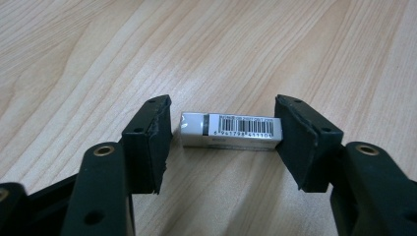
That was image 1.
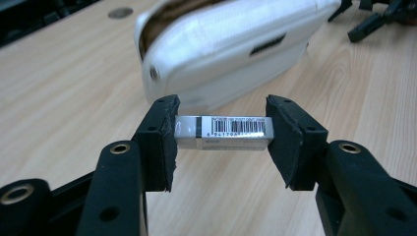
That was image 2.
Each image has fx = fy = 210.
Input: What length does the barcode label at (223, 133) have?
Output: 2.5cm end to end.
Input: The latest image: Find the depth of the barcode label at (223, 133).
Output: The barcode label at (223, 133) sits about 9.2cm away.
